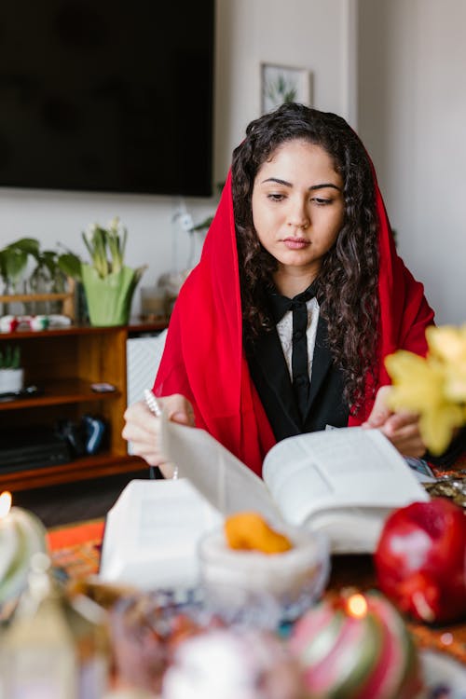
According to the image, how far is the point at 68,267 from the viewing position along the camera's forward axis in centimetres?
277

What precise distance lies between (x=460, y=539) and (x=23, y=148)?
8.77 feet

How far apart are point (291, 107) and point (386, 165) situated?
3.04 m

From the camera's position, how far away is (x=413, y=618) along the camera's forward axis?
0.61 m

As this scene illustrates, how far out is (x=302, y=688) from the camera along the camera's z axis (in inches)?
15.6

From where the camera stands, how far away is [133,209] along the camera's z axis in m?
3.23

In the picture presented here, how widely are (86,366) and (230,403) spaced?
190cm

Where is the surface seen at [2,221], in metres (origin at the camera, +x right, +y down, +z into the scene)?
(-0.94, -0.52, 2.90)

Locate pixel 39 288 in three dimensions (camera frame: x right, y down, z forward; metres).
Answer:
(-0.78, -0.25, 2.87)

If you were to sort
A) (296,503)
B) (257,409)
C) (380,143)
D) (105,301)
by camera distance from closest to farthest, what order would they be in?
(296,503) < (257,409) < (105,301) < (380,143)

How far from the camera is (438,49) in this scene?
4.00m

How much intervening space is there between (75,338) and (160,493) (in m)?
2.41

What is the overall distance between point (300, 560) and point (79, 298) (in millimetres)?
2530

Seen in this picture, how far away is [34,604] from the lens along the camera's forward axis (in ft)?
1.57

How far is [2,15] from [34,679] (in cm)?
285

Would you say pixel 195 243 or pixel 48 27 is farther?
pixel 195 243

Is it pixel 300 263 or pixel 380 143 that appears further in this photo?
pixel 380 143

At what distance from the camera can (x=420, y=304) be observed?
1.40 m

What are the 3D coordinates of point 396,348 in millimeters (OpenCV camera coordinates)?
(311, -3, 1347)

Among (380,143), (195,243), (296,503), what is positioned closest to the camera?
(296,503)

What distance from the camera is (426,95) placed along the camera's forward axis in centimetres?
407

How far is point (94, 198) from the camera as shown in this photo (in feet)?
10.2

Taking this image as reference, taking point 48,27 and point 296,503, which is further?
point 48,27
